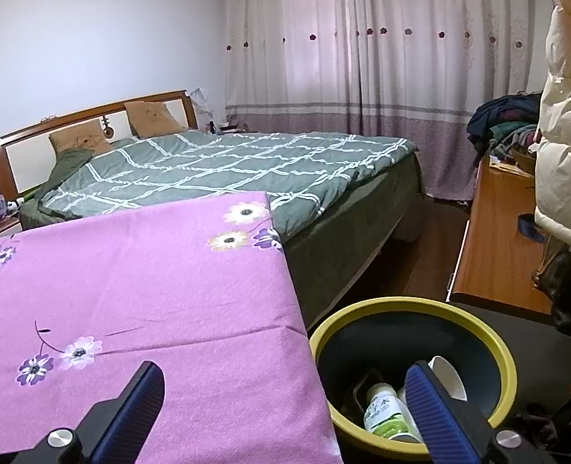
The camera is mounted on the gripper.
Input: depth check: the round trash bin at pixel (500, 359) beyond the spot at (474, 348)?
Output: no
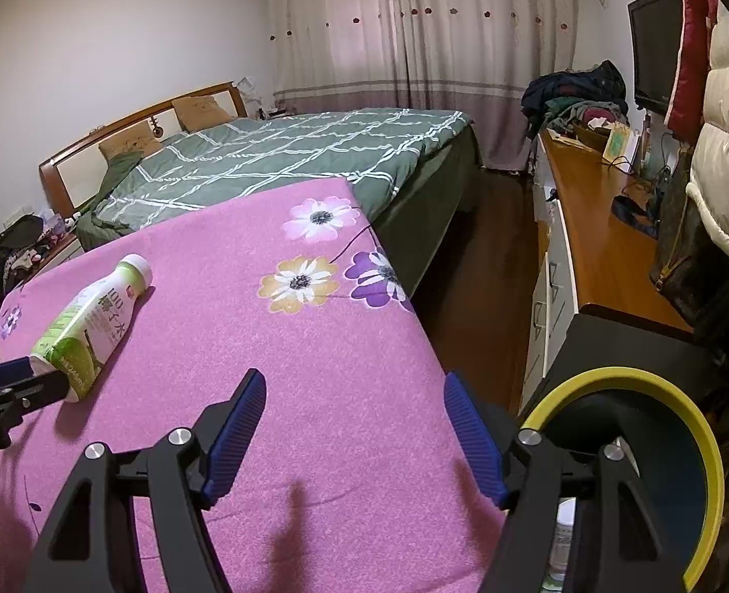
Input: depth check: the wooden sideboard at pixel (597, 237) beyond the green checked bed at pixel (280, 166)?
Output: no
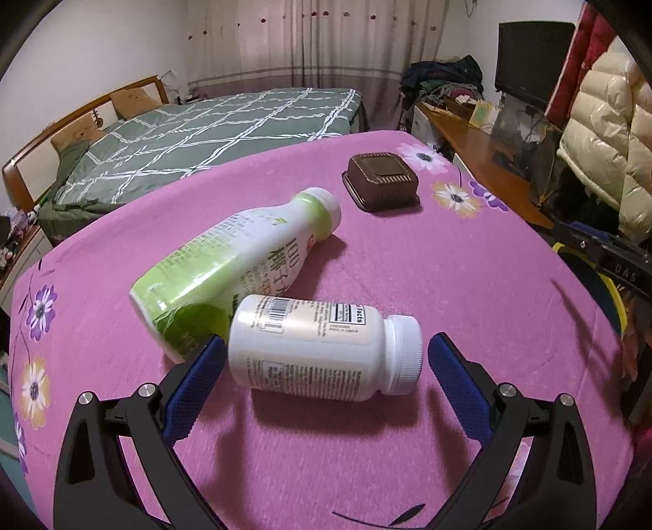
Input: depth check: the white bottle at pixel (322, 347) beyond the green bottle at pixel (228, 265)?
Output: no
